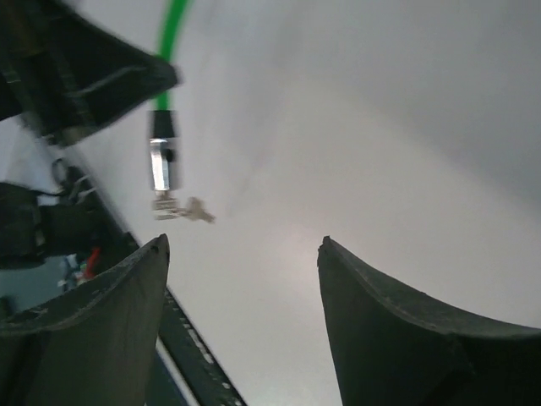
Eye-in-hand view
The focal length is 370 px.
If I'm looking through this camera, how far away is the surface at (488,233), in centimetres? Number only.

21.3

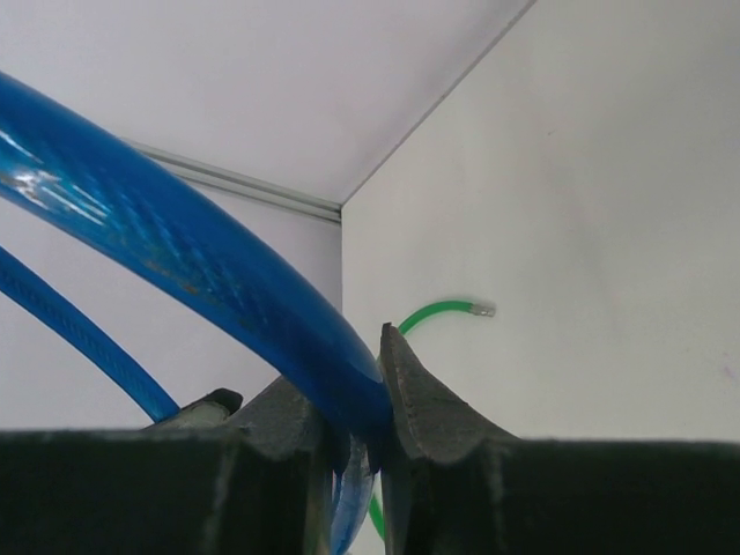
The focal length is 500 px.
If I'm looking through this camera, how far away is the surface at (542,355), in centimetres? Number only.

44.9

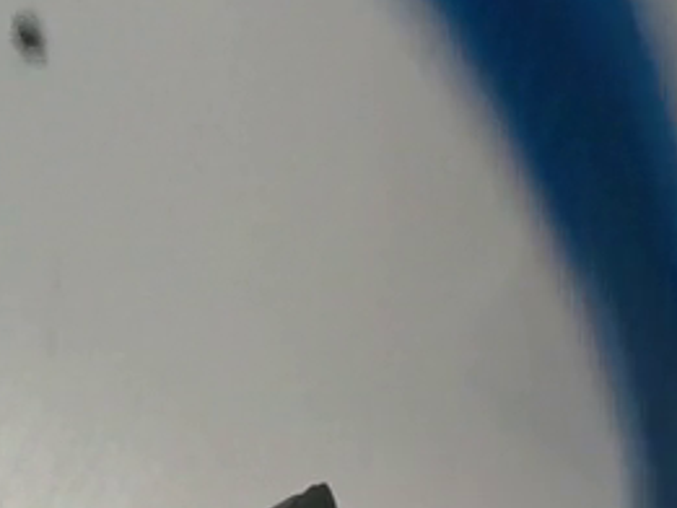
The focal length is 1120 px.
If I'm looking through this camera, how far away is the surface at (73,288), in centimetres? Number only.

20.0

